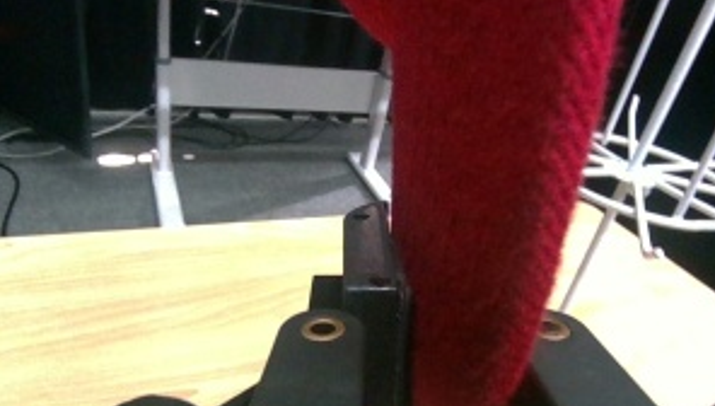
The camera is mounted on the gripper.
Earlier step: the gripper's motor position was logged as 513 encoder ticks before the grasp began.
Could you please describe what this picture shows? A black gripper holds a piece of red knitted fabric above a light wooden table, with a white wire rack on the right and a grey floor with cables in the background.
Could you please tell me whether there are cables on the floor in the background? Yes, there are cables on the floor.
Of the spot at (8, 15) and the red fabric near (496, 182), which has the smaller depth? red fabric near (496, 182)
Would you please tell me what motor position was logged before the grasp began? The logged motor position was 513 encoder ticks.
